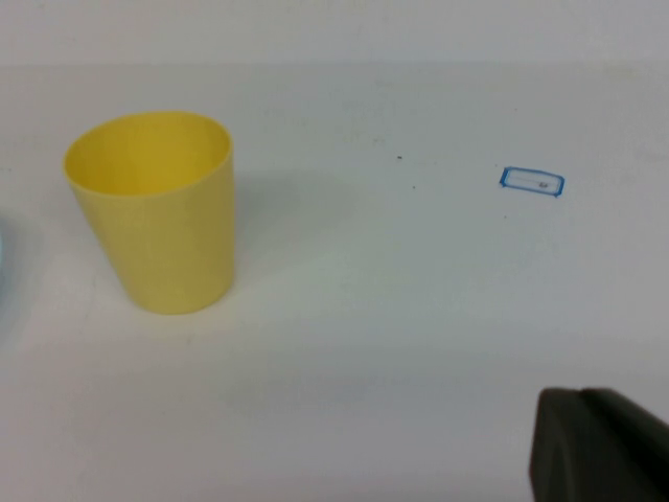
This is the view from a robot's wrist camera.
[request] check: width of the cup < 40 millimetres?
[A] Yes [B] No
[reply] [B]
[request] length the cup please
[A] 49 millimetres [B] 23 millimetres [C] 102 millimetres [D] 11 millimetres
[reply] [C]
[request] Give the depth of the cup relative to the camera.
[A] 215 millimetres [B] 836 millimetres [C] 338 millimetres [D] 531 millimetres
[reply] [C]
